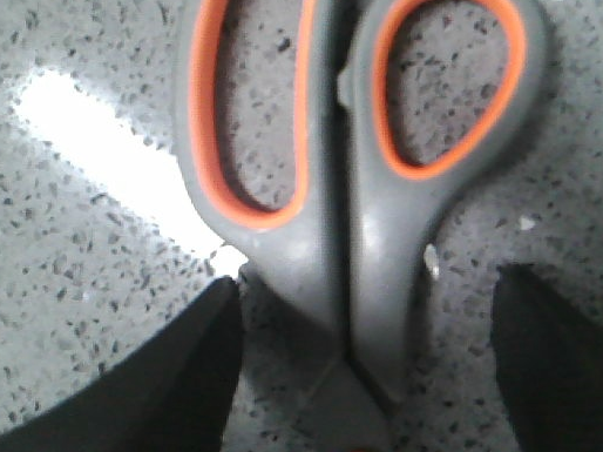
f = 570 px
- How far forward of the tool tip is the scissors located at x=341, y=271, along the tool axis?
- 0.007 m
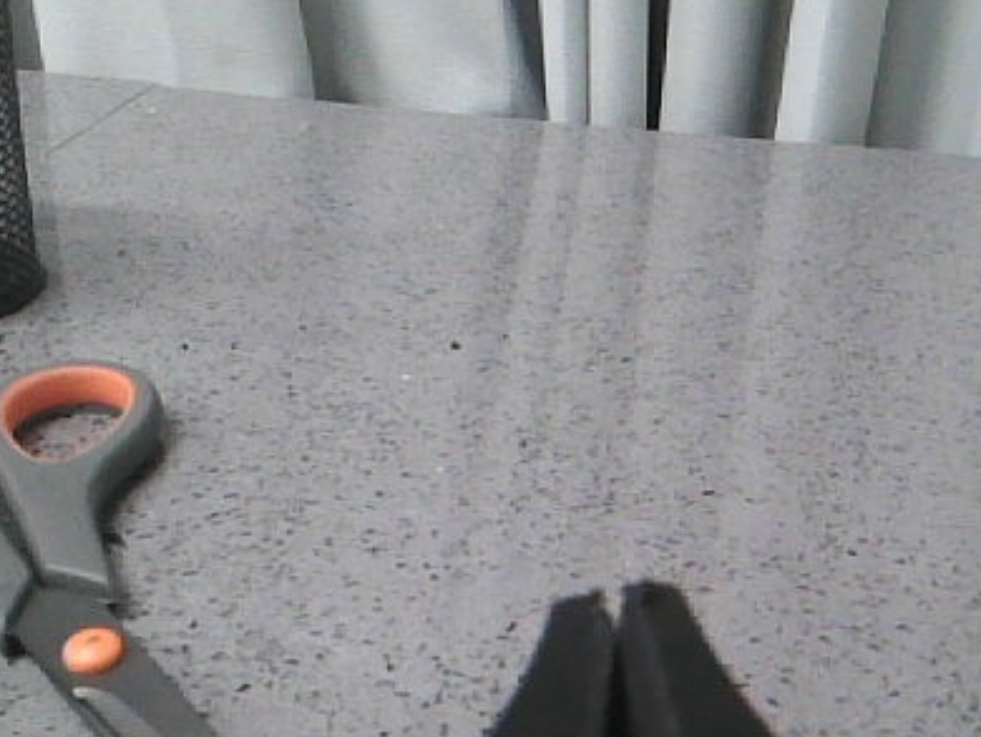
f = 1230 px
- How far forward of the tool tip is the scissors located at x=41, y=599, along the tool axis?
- 0.108 m
